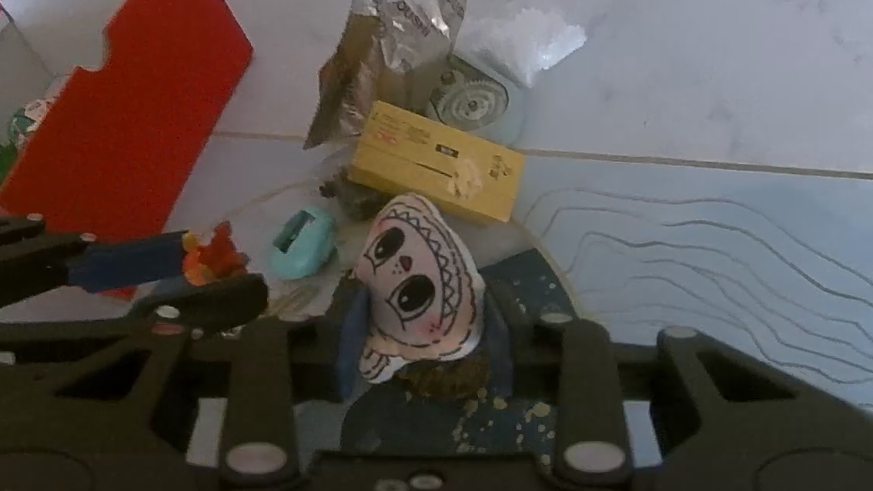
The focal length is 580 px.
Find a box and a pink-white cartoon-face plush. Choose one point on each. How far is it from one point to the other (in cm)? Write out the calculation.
Box: pixel (471, 178), depth ≈ 23.9 cm
Pink-white cartoon-face plush: pixel (420, 272), depth ≈ 13.9 cm
Gap across the image ≈ 2.8 cm
Depth gap = 23.9 − 13.9 = 10.0 cm
Total distance = √(gap across the image² + depth gap²) = √(2.8² + 10.0²) = 10.4 cm
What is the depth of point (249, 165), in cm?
33.5
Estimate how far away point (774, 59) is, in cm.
27.9
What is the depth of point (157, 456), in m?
0.053
